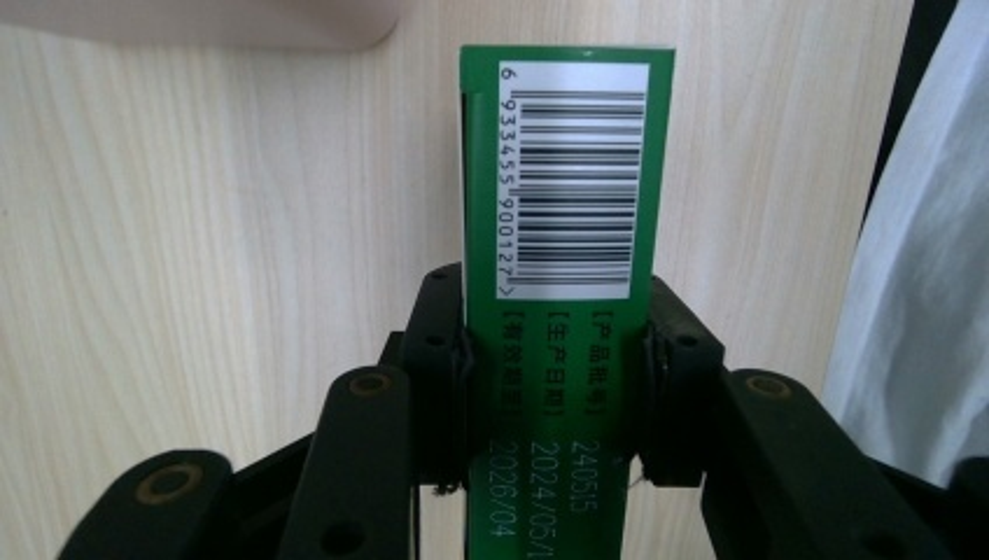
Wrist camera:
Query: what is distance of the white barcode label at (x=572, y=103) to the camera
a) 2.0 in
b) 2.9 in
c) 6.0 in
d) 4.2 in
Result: b)
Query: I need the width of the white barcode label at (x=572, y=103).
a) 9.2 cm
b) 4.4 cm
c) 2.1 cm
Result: c)
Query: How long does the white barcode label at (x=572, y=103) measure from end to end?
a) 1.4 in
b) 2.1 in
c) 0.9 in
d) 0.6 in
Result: a)
